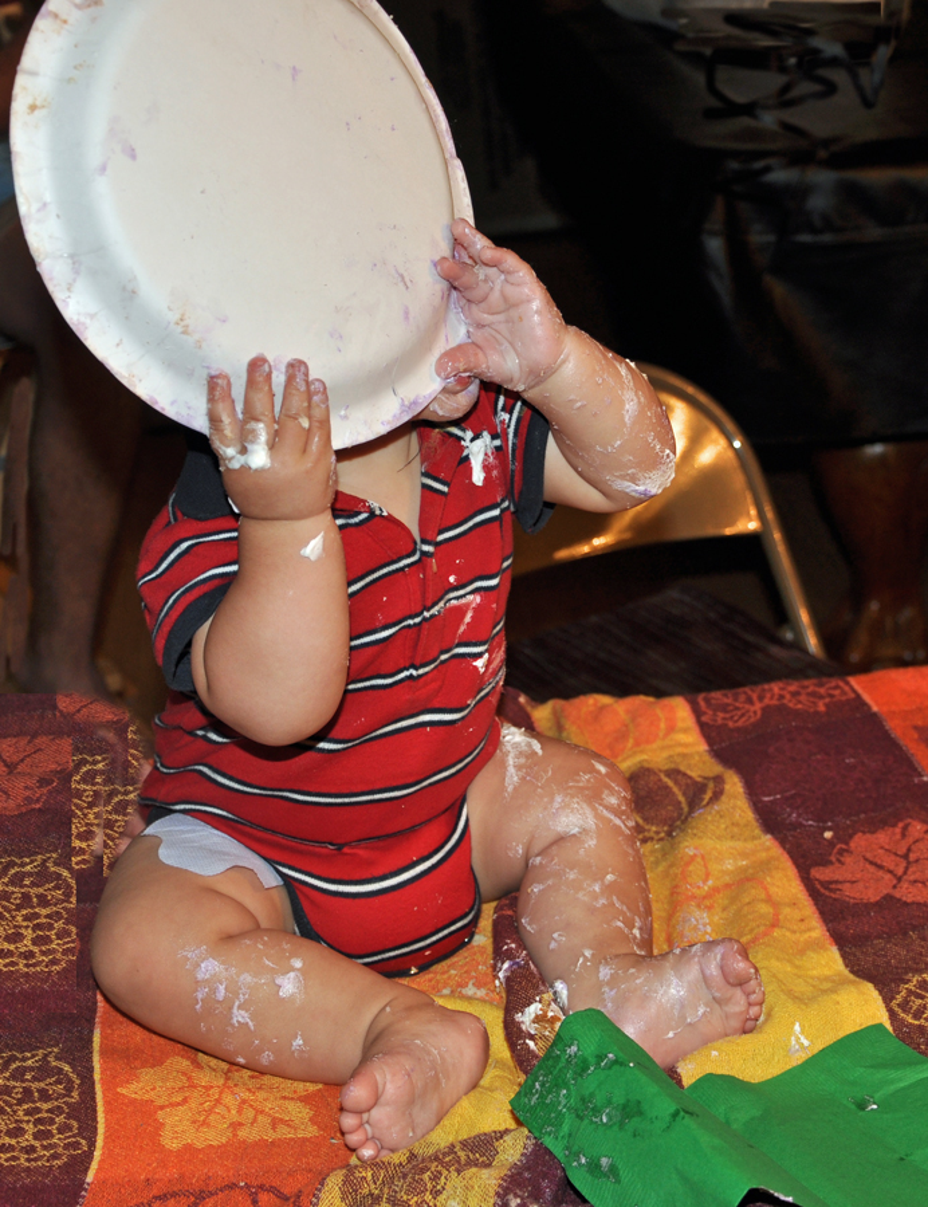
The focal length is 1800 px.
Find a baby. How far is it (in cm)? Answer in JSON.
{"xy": [388, 731], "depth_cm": 94.6}
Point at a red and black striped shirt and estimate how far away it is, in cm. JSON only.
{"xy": [389, 700], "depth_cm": 93.9}
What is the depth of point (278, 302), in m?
0.808
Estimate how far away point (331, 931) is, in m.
0.965
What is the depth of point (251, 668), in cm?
83.4
